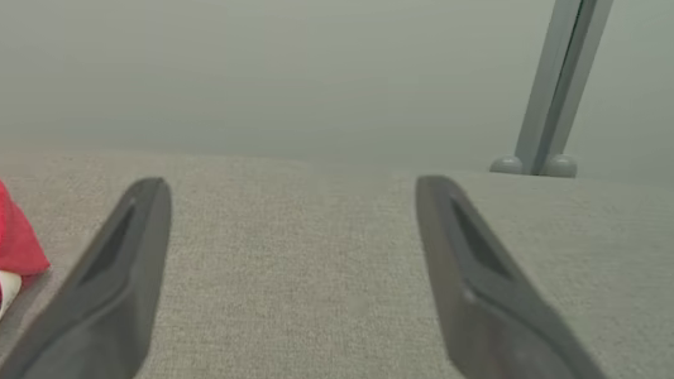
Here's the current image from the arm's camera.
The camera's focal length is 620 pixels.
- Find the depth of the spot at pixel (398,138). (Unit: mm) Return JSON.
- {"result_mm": 757}
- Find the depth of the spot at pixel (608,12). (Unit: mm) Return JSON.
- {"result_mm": 703}
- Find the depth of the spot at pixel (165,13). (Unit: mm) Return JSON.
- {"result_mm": 660}
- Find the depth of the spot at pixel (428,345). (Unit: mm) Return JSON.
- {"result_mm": 289}
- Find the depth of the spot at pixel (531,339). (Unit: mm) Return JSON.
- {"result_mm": 74}
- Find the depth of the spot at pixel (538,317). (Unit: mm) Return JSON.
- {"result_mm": 77}
